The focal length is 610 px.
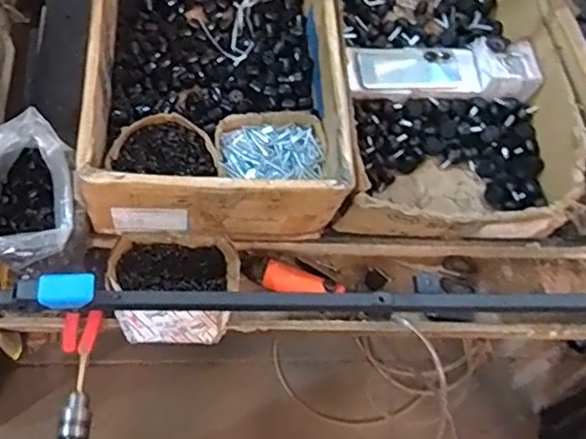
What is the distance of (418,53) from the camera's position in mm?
1016

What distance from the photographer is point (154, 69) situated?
98.1cm

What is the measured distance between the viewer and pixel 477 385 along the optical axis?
1593mm

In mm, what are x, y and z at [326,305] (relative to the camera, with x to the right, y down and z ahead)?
(33, 90, 679)

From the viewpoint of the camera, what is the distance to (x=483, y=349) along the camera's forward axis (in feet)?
5.38

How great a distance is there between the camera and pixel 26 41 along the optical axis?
3.393ft

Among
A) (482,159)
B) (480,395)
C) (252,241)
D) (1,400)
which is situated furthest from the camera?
(480,395)

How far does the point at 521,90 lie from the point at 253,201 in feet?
1.62

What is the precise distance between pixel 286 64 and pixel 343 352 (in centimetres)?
83.3

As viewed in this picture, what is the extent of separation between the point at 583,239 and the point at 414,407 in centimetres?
69.6

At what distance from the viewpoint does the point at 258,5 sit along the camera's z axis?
103.8cm

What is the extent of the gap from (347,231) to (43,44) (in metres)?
0.63

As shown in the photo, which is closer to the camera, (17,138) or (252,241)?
(17,138)

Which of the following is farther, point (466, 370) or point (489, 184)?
point (466, 370)

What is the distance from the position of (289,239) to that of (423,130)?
282mm

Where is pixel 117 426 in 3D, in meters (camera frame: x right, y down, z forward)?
(-0.408, 0.474, 1.421)

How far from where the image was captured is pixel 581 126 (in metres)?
0.92

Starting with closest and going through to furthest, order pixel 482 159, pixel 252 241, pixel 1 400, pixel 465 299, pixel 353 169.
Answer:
pixel 465 299
pixel 353 169
pixel 252 241
pixel 482 159
pixel 1 400

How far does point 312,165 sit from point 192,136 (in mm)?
179

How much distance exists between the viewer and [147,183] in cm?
73.7

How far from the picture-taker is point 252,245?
92.9 cm

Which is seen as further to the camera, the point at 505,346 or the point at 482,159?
the point at 505,346

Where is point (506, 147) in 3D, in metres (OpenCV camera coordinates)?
(0.330, -0.118, 1.015)
